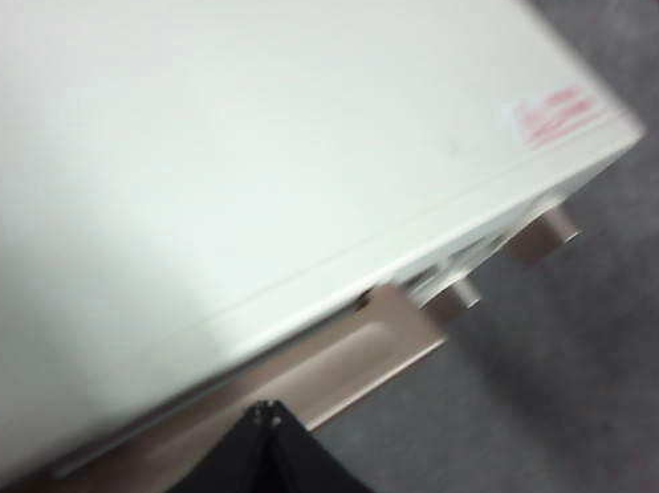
Prompt: Exercise: find the lateral displacement from the fingertips to the beige handle at (363,353). [m] A rough figure will do. Reply in plain English.
Response: Taken left-right from the claw, the beige handle at (363,353) is located 0.03 meters right.

Prompt: From the tips of the fingers, how far forward along the approach axis is the beige handle at (363,353) (m)? A rough figure will do. Reply in plain English.
Response: Along the gripper's pointing direction, the beige handle at (363,353) lies ahead of the fingertips by 0.06 meters.

